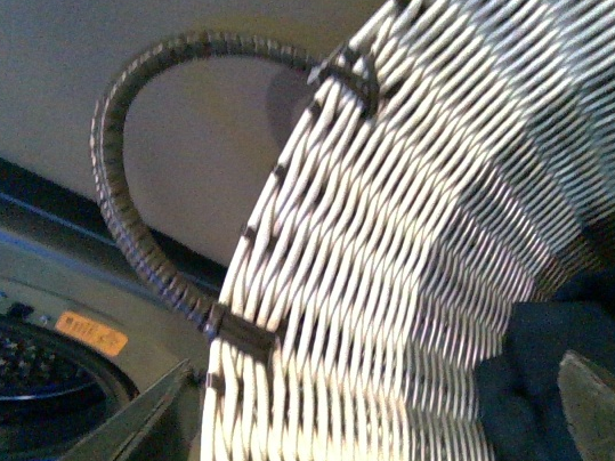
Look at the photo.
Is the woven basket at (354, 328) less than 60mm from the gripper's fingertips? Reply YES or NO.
NO
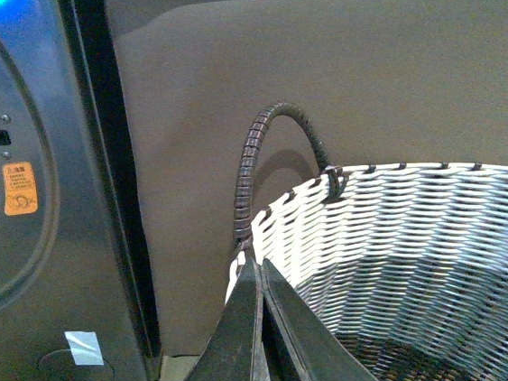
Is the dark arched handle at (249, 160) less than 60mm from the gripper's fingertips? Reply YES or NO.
NO
